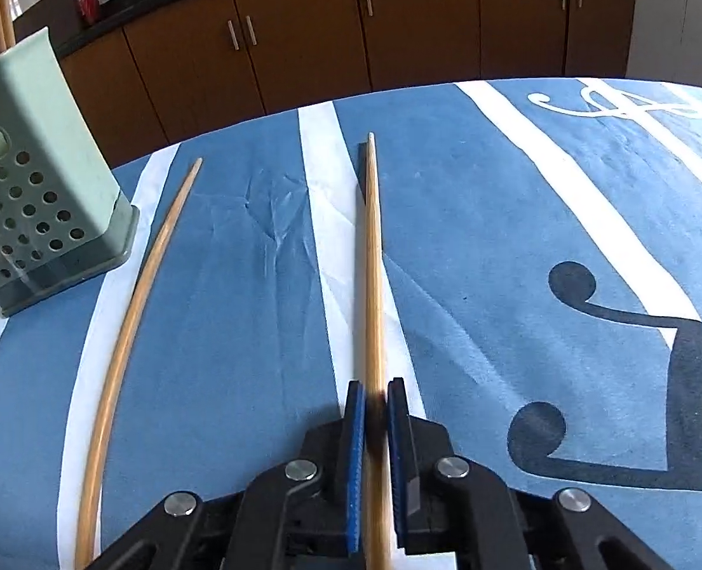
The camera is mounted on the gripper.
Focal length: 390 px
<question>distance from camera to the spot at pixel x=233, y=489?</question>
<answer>The z-distance from the camera to the spot at pixel x=233, y=489 is 11.5 cm.</answer>
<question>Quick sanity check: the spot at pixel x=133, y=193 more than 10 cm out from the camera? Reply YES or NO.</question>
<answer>YES</answer>
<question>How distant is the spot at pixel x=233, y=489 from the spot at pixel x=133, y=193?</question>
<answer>The spot at pixel x=133, y=193 and the spot at pixel x=233, y=489 are 23.0 cm apart.</answer>
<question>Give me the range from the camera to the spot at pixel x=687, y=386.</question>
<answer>The photo places the spot at pixel x=687, y=386 at a depth of 10.5 cm.</answer>
